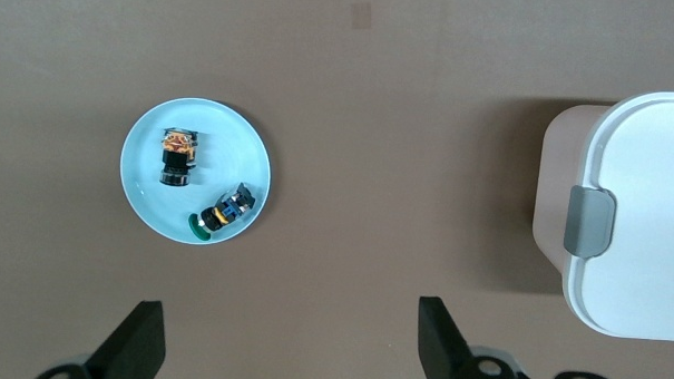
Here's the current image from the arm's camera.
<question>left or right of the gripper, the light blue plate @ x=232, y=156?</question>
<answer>left</answer>
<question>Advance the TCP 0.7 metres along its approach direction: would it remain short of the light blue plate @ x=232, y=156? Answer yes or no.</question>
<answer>no</answer>
